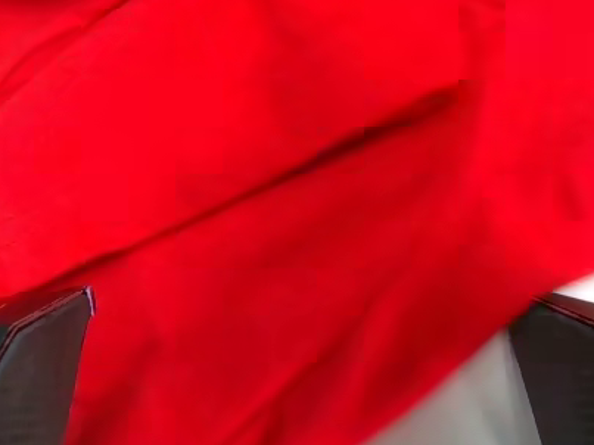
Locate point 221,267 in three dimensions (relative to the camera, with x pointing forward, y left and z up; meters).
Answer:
(0.111, 0.015, -0.009)

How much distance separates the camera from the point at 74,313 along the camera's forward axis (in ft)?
0.300

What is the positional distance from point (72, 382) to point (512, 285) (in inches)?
2.83

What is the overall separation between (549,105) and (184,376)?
0.264 ft

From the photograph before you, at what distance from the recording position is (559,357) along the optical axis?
83 millimetres

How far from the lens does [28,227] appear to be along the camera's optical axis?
12.1 cm

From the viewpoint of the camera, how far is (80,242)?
118 millimetres

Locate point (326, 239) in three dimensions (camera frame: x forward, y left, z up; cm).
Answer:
(10.5, -0.5, -0.3)

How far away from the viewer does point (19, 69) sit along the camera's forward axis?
0.491ft

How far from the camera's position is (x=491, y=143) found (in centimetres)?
9.9

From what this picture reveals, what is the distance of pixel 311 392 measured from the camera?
0.102 m

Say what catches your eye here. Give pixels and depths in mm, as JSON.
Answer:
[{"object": "t-shirt", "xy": [285, 156], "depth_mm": 109}]

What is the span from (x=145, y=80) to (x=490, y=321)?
84 millimetres

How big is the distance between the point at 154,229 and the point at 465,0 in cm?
7.3

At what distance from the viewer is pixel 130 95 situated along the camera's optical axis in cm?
12.4

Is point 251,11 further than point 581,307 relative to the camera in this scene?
Yes
